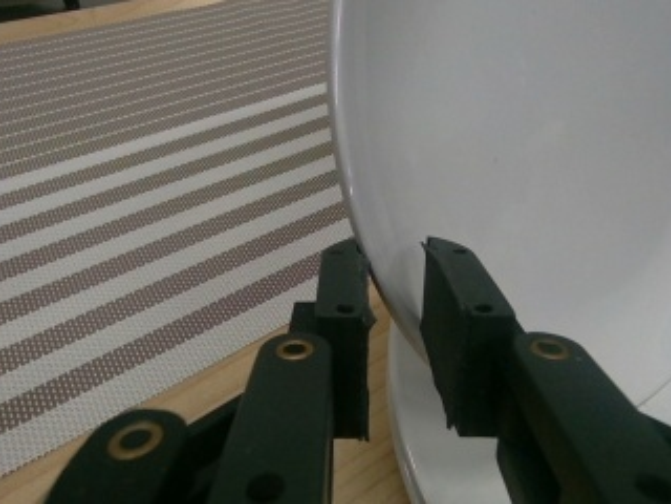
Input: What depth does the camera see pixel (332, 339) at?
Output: 0.075 m from the camera.
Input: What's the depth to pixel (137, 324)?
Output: I'd say 0.183 m.
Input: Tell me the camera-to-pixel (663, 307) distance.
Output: I'd say 0.161 m.
